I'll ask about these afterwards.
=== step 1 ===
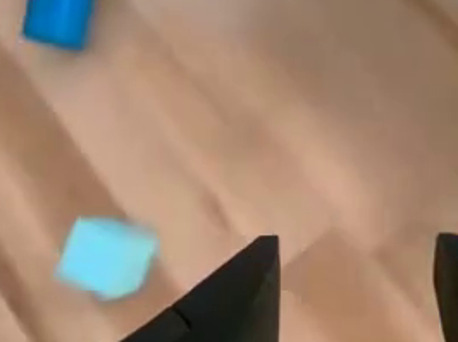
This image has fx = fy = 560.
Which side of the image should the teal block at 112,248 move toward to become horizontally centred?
Right.
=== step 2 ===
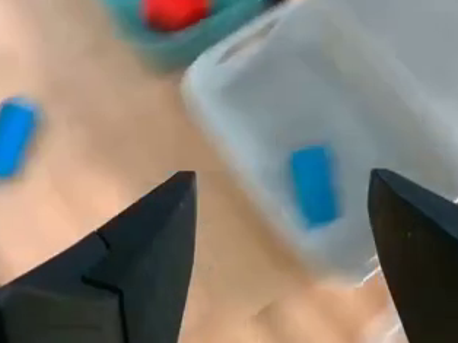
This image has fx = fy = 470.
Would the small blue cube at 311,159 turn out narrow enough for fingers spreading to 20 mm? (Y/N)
N.
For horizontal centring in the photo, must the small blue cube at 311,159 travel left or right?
Left.
